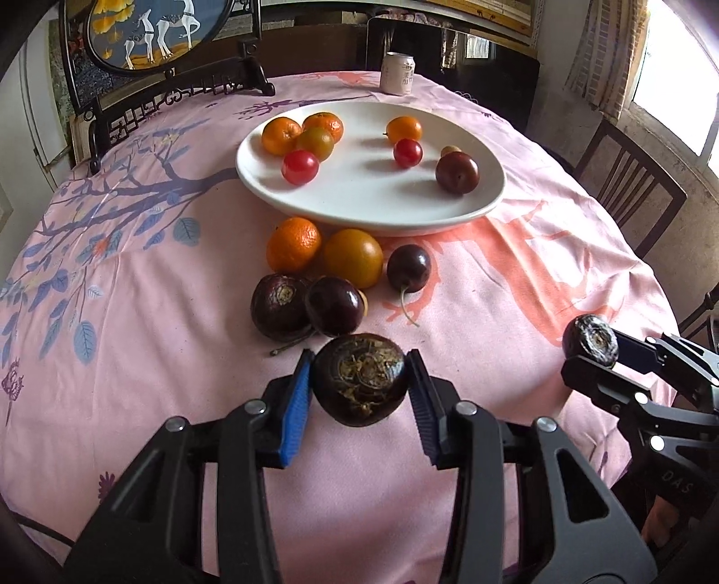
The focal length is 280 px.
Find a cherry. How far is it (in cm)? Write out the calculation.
Location: (408, 267)
Endpoints: (388, 278), (423, 286)
Apparent span = √((423 − 388)² + (286 − 278)²) = 36 px
True span ≈ 2.2 cm
Depth = focal length × true span / apparent span = 280 × 2.2 / 36 = 17.1 cm
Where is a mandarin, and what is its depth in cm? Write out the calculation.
Location: (293, 245)
Endpoints: (272, 270), (312, 223)
Apparent span = √((312 − 272)² + (270 − 223)²) = 62 px
True span ≈ 3.7 cm
Depth = focal length × true span / apparent span = 280 × 3.7 / 62 = 16.7 cm
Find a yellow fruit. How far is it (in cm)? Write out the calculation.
Location: (353, 257)
Endpoints: (323, 243), (382, 269)
Apparent span = √((382 − 323)² + (269 − 243)²) = 64 px
True span ≈ 3.8 cm
Depth = focal length × true span / apparent span = 280 × 3.8 / 64 = 16.6 cm
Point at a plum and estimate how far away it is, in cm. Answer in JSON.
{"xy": [457, 172], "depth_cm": 21.2}
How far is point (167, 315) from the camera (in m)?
0.15
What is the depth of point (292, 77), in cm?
53.1
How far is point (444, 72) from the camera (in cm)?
186.9
